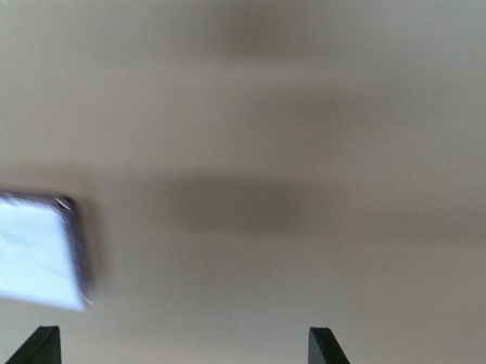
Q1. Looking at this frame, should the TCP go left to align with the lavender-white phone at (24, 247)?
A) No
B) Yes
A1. B)

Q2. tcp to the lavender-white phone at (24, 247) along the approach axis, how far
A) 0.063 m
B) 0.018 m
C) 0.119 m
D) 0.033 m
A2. C)

